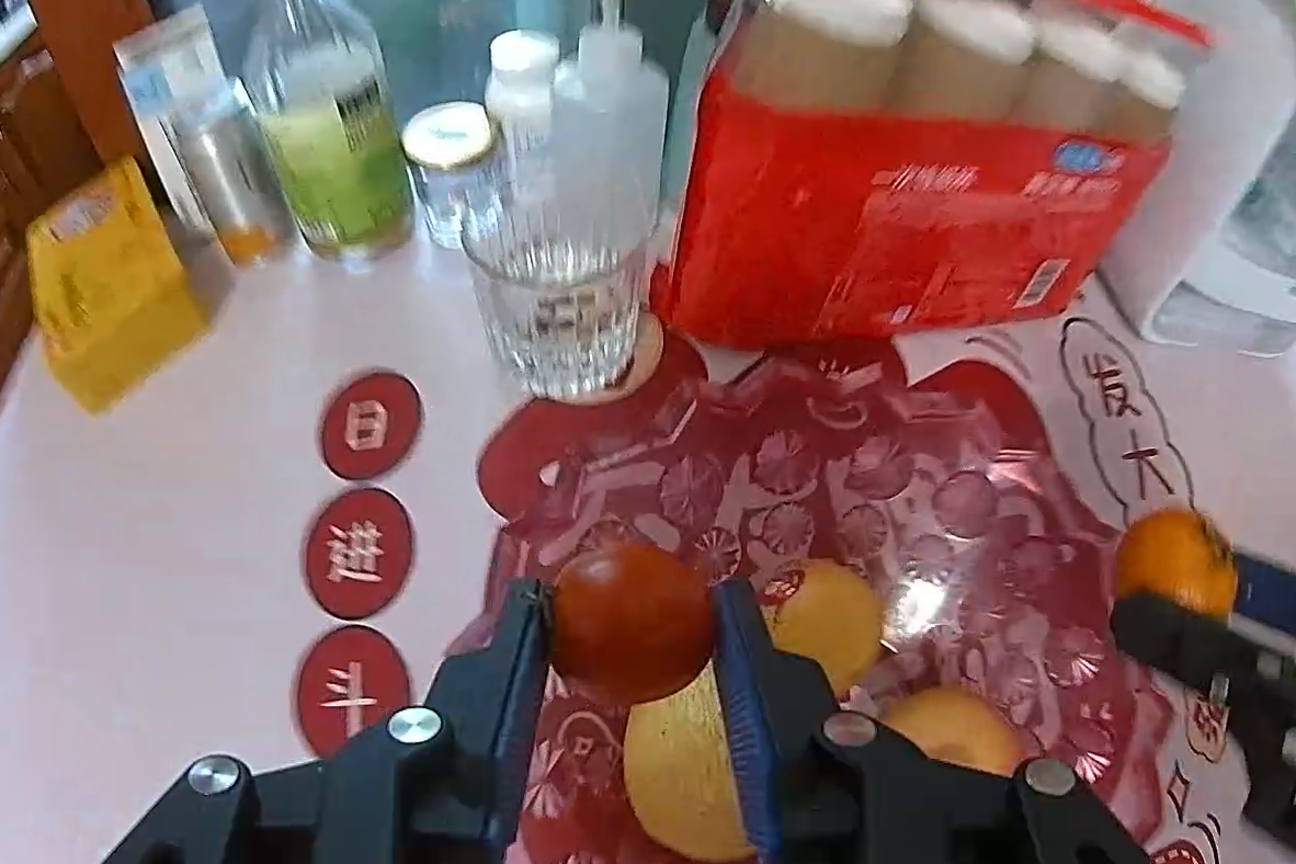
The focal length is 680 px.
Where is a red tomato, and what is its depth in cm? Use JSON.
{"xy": [633, 631], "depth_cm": 10.6}
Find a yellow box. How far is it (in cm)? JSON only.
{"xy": [115, 304], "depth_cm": 29.4}
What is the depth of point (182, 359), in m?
0.330
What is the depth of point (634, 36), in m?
0.282
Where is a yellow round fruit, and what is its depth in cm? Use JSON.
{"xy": [821, 611], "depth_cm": 22.2}
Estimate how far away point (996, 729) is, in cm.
18.7
